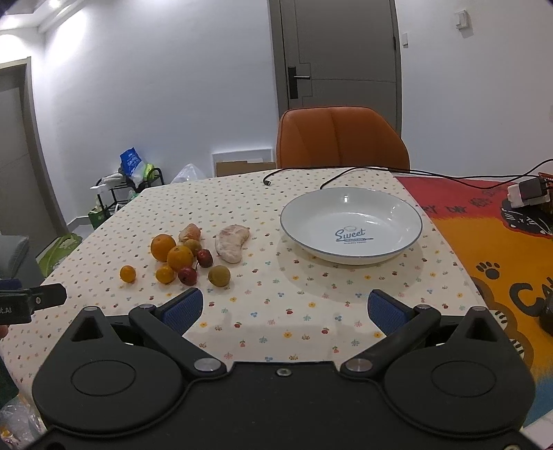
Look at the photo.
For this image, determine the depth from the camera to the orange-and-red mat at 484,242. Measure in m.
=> 0.331 m, roughly.
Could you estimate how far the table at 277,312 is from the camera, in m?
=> About 0.265 m.
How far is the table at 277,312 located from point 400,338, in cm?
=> Approximately 20.9 cm.
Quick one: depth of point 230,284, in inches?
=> About 12.0 in.
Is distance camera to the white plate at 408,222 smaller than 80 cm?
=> Yes
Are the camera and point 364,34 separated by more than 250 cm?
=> No
